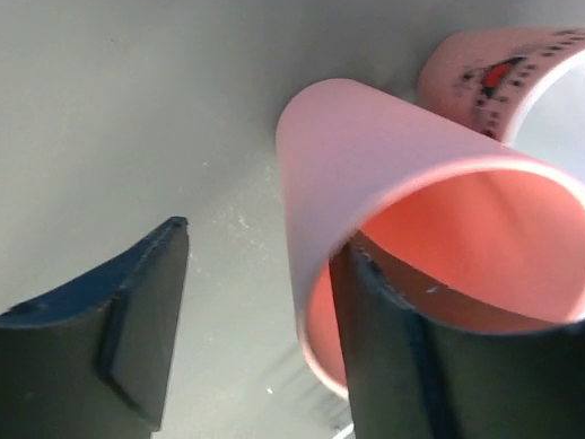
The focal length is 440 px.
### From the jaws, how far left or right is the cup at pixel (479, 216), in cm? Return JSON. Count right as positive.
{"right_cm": 8}

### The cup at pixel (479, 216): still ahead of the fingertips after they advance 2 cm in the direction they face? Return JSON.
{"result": false}

